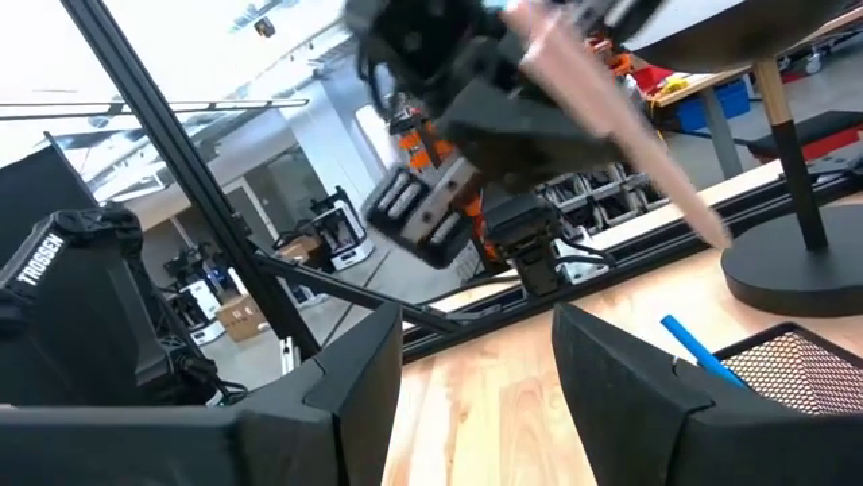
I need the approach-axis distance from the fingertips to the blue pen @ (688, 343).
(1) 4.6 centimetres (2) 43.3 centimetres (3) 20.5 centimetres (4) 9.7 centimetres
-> (4) 9.7 centimetres
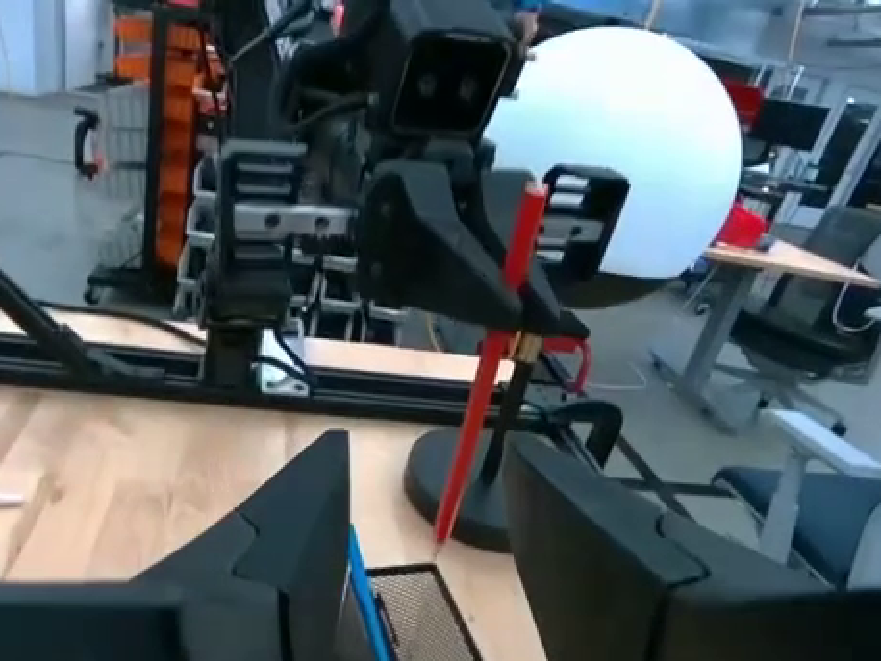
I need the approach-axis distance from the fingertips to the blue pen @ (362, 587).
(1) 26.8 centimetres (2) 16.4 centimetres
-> (2) 16.4 centimetres
